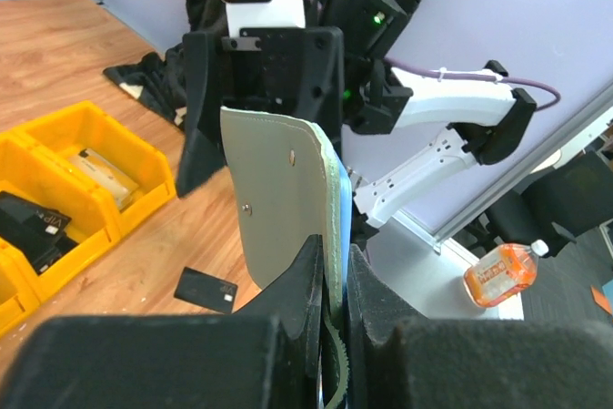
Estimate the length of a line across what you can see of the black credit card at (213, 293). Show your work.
Actual span: about 8.2 cm
Endpoints: (179, 282), (234, 300)
Span in pixels = sqrt((234 - 179)^2 + (300 - 282)^2) = 58 px
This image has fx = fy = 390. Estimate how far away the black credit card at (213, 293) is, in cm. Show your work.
Depth = focal length * actual span / span in pixels = 390 * 8.2 / 58 = 55.1 cm
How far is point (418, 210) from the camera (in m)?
0.988
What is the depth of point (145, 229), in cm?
58.0
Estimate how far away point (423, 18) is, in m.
0.758
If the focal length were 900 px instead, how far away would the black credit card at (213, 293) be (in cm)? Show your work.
Depth = focal length * actual span / span in pixels = 900 * 8.2 / 58 = 127.2 cm
